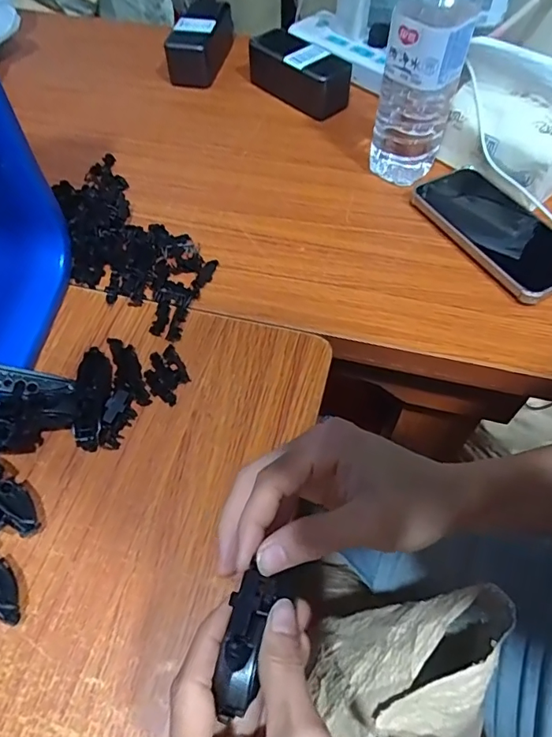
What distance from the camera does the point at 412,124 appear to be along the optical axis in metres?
0.48

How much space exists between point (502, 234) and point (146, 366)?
41.3cm

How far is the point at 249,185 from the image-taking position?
0.52 m

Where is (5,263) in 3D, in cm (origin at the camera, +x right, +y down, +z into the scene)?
(-23.0, -8.9, 41.8)

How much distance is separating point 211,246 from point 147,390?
0.17 meters

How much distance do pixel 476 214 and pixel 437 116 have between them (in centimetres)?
12.0

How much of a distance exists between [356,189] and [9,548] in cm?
44.1

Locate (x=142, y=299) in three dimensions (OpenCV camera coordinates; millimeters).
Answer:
(-115, -59, 423)

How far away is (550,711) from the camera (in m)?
0.34

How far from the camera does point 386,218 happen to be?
0.49m

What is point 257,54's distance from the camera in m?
0.58

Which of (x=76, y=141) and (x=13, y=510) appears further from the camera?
(x=76, y=141)

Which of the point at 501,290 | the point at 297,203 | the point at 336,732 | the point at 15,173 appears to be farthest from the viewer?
the point at 297,203

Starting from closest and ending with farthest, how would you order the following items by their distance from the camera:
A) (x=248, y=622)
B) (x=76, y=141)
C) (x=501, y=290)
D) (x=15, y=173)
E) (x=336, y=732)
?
(x=248, y=622), (x=336, y=732), (x=15, y=173), (x=501, y=290), (x=76, y=141)

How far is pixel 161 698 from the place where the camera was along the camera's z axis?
0.899 feet

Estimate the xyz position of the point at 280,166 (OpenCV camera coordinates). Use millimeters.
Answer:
(5, -219, 533)

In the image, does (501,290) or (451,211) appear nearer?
(501,290)

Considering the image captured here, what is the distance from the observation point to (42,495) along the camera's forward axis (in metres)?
0.34

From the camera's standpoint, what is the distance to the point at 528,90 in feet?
1.49

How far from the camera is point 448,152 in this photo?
522 mm

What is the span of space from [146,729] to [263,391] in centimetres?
21.9

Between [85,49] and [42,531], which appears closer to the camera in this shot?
[42,531]

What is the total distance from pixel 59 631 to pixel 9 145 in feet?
1.07
